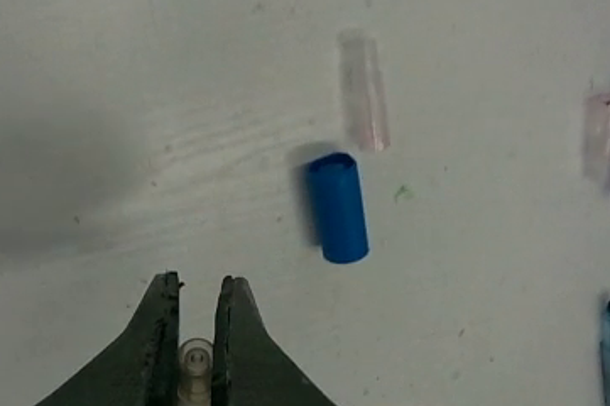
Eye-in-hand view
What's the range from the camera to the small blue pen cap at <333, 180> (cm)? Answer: 19 centimetres.
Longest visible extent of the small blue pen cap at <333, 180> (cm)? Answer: 3 centimetres.
